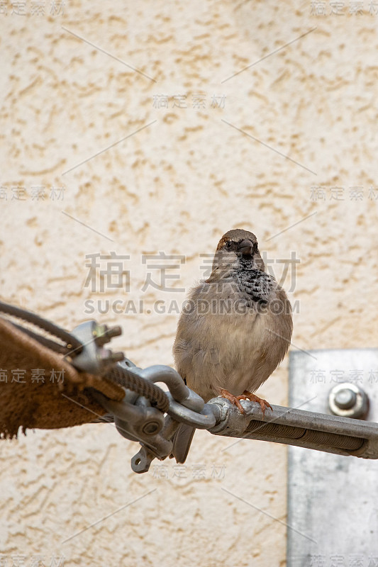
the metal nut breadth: 2.6 centimeters
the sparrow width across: 7.2 centimeters
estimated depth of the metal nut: 64.6 centimeters
